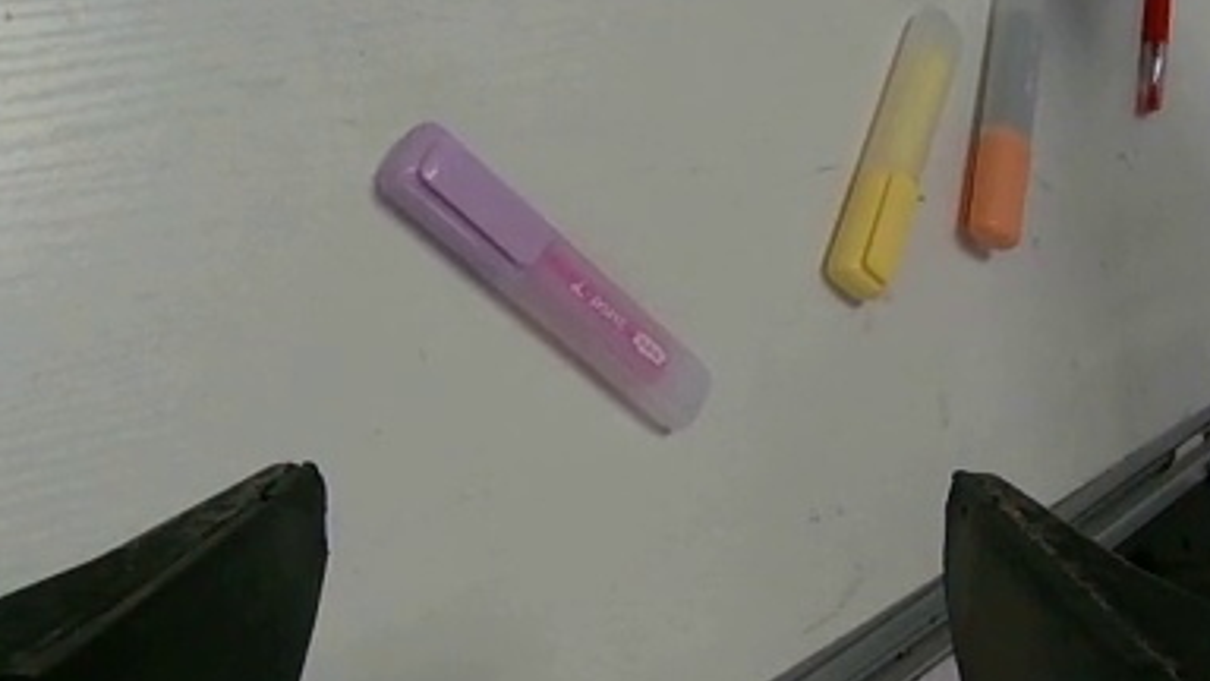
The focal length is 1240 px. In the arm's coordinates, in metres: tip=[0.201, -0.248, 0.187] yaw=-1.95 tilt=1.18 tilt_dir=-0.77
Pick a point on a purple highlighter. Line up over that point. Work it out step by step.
Purple highlighter: pixel (433, 181)
Spot straight below the gripper: (134, 509)
Offset right in the picture ~ 0.063 m
Offset up in the picture ~ 0.083 m
Picture right, in the arm's axes = (cos(yaw), sin(yaw)) = (cos(-1.95), sin(-1.95)) = (-0.370, -0.929)
Picture up, in the arm's axes = (-sin(yaw), cos(yaw)) = (0.929, -0.370)
Move = offset right * picture right + offset up * picture up = 0.063 * (-0.370, -0.929) + 0.083 * (0.929, -0.370) = (0.054, -0.089) m
Target = tip + move = (0.201, -0.248) + (0.054, -0.089) = (0.255, -0.337) m
Distance to move = sqrt(0.054**2 + (-0.089)**2) = 0.104 m
Lined up to begin with (within 0.02 m)? 0.104 >= 0.02, so no
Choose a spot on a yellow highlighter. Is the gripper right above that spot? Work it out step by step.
Yellow highlighter: pixel (880, 203)
Spot straight below the gripper: (134, 509)
Offset right in the picture ~ 0.238 m
Offset up in the picture ~ 0.109 m
Picture right, in the arm's axes = (cos(yaw), sin(yaw)) = (cos(-1.95), sin(-1.95)) = (-0.370, -0.929)
Picture up, in the arm's axes = (-sin(yaw), cos(yaw)) = (0.929, -0.370)
Move = offset right * picture right + offset up * picture up = 0.238 * (-0.370, -0.929) + 0.109 * (0.929, -0.370) = (0.013, -0.261) m
Target = tip + move = (0.201, -0.248) + (0.013, -0.261) = (0.214, -0.509) m
Distance to move = sqrt(0.013**2 + (-0.261)**2) = 0.261 m
Lined up (within 0.02 m)? 0.261 >= 0.02, so no
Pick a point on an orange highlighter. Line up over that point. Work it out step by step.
Orange highlighter: pixel (1000, 159)
Spot straight below the gripper: (134, 509)
Offset right in the picture ~ 0.306 m
Offset up in the picture ~ 0.138 m
Picture right, in the arm's axes = (cos(yaw), sin(yaw)) = (cos(-1.95), sin(-1.95)) = (-0.370, -0.929)
Picture up, in the arm's axes = (-sin(yaw), cos(yaw)) = (0.929, -0.370)
Move = offset right * picture right + offset up * picture up = 0.306 * (-0.370, -0.929) + 0.138 * (0.929, -0.370) = (0.015, -0.335) m
Target = tip + move = (0.201, -0.248) + (0.015, -0.335) = (0.216, -0.583) m
Distance to move = sqrt(0.015**2 + (-0.335)**2) = 0.335 m
Lined up to begin with (within 0.02 m)? 0.335 >= 0.02, so no
